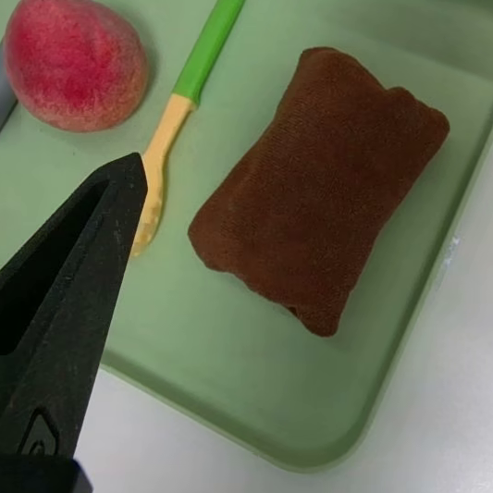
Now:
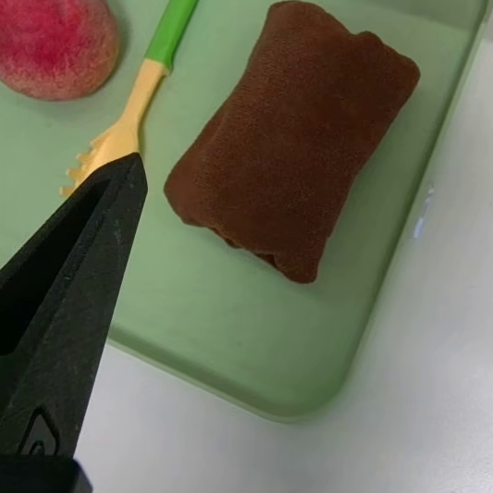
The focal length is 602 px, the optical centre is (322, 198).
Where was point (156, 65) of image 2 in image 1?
[184, 100]
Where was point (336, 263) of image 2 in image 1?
[356, 312]
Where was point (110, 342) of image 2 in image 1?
[126, 379]
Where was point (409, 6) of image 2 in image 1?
[440, 55]
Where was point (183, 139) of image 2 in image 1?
[207, 176]
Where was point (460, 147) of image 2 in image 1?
[486, 202]
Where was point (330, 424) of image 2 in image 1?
[343, 475]
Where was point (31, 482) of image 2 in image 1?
on the gripper
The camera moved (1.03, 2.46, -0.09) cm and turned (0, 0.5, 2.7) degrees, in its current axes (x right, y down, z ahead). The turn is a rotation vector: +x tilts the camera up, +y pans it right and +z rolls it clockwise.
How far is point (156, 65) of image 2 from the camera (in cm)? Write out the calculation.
In image 1: (184, 100)
Lens distortion: small
Corrected for the turn = (184, 100) rotated by (0, -0.5, -2.7) degrees = (174, 107)
Parallax in y = 107 - 65 = 42 px
Pixels from centre = 107 - 198 = -91 px
Depth = (focal length * move down - pixels from centre * move ahead) / parallax = (602 * 2.46 - (-91) * (-0.09)) / 42 = (1480.92 - 8.19) / 42 = 1472.73 / 42 = 35.1 cm
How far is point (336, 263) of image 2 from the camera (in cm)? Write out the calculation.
In image 1: (356, 312)
Lens distortion: small
Corrected for the turn = (356, 312) rotated by (0, -0.5, -2.7) degrees = (356, 310)
Parallax in y = 310 - 263 = 47 px
Pixels from centre = 310 - 198 = 112 px
Depth = (focal length * move down - pixels from centre * move ahead) / parallax = (602 * 2.46 - 112 * (-0.09)) / 47 = (1480.92 - (-10.08)) / 47 = 1491 / 47 = 31.7 cm
